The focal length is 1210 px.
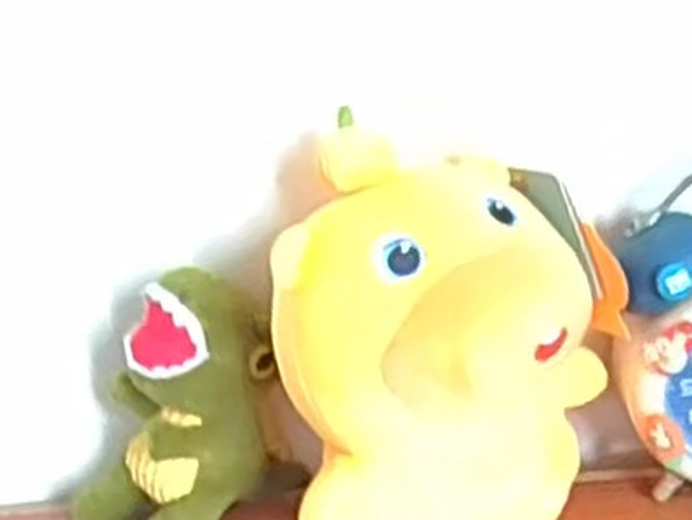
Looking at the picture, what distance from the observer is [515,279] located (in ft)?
1.390

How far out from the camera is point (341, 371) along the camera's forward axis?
426mm

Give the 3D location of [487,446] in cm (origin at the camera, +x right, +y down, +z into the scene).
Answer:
(5.1, 6.7, 43.1)

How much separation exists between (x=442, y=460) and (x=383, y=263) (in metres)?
0.073

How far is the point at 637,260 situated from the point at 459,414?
0.402 feet

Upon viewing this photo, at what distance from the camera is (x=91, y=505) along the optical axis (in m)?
0.547

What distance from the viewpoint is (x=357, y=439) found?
43.4 cm

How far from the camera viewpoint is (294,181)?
0.510 meters

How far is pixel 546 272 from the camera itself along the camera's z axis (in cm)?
43.6

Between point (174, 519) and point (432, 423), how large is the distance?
0.494 feet

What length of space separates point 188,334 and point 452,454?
12.2 centimetres

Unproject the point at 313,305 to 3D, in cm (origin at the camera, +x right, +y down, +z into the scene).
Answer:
(-1.1, 1.6, 42.9)

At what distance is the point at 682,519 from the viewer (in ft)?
1.677

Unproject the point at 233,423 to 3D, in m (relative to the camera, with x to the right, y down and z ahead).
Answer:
(-0.048, 0.070, 0.516)

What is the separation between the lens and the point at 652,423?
496 mm

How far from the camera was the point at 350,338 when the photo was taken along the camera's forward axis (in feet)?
1.384
